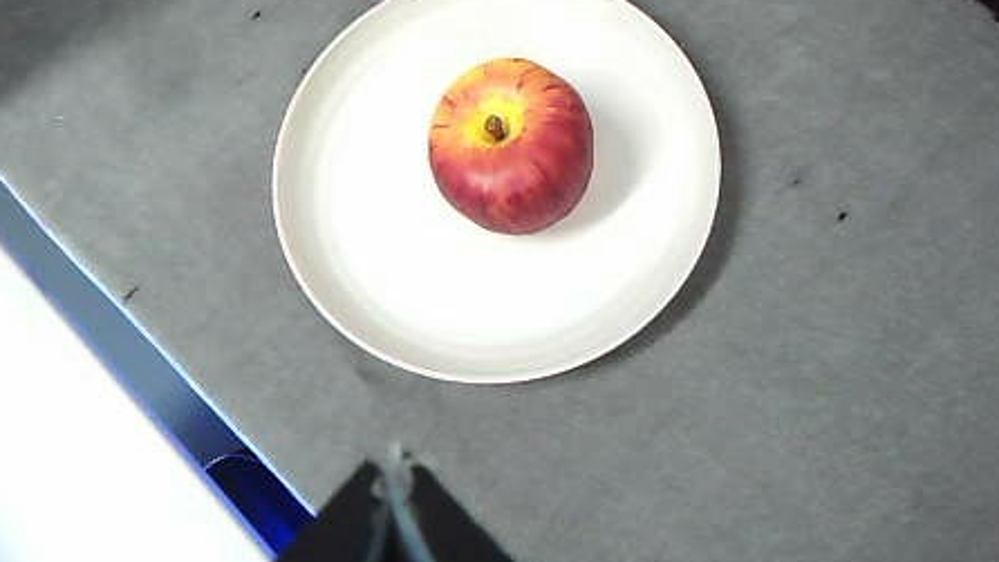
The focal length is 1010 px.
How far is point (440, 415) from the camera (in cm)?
44.9
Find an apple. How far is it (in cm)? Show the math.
Pixel: (511, 133)
Opposite edges: (510, 59), (510, 233)
Span in pixels = 233 − 59 = 174 px
Real span ≈ 7.3 cm
Distance = focal length × real span / span in pixels = 1010 × 7.3 / 174 = 42.4 cm
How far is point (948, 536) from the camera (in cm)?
40.0
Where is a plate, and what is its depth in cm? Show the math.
Pixel: (442, 296)
Opposite edges: (274, 175), (720, 175)
Span in pixels = 720 − 274 = 446 px
Real span ≈ 20.1 cm
Distance = focal length × real span / span in pixels = 1010 × 20.1 / 446 = 45.5 cm
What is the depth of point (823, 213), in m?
0.445
